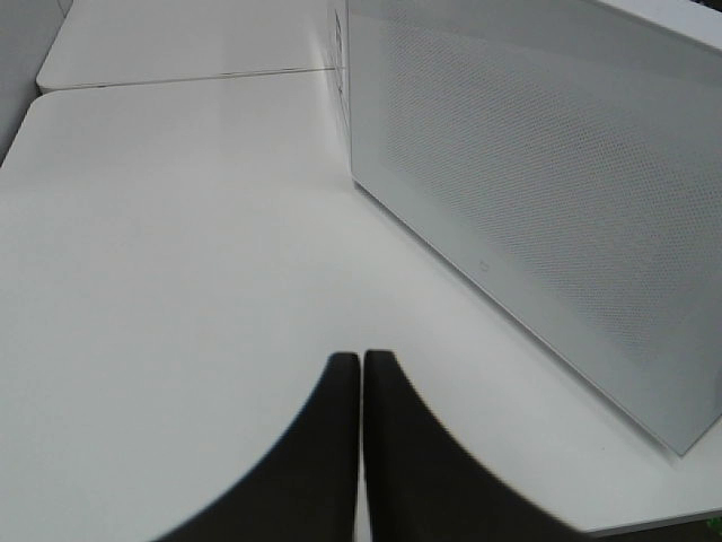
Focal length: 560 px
### What's the length of the vector from the point at (700, 47) to the point at (98, 495)?
a: 15.7 inches b: 24.1 inches c: 56.7 inches d: 37.0 inches
a

### Estimate depth: the point at (643, 294).
a: 12.3 inches b: 37.4 inches c: 17.8 inches d: 25.8 inches
a

### In this picture, how far from the camera is the point at (45, 332)?
a: 11.0 inches b: 39.7 inches c: 25.9 inches d: 16.8 inches
d

### From the camera's point of view, is the point at (700, 47) or the point at (653, 379) farther away?
a: the point at (653, 379) b: the point at (700, 47)
a

### is the point at (437, 390) further away than 31 inches from cam
a: No b: Yes
a

